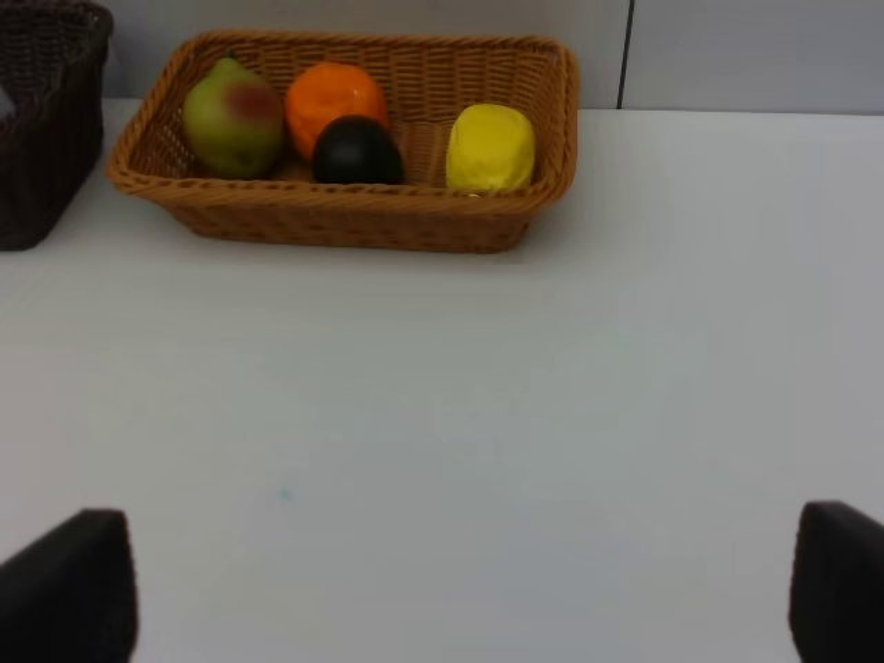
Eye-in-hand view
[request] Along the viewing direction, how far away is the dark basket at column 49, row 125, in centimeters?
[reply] Approx. 54.0 centimeters
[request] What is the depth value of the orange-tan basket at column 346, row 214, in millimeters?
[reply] Approx. 513 millimeters
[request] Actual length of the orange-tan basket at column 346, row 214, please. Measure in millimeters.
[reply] Approx. 293 millimeters
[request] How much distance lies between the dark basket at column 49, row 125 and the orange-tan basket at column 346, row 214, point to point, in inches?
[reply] Approx. 8.0 inches
